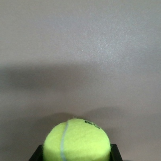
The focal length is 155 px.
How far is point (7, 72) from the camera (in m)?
0.168
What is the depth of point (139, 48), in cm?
17.5
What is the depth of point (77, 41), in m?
0.168
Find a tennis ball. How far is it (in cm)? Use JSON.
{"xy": [77, 152], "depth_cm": 12.3}
